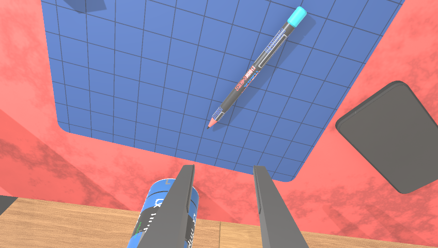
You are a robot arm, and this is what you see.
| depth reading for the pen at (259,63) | 19.8 centimeters |
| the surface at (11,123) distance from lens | 25.6 centimeters |
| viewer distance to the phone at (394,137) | 23.2 centimeters |
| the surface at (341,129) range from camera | 23.0 centimeters |
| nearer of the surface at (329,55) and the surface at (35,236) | the surface at (329,55) |
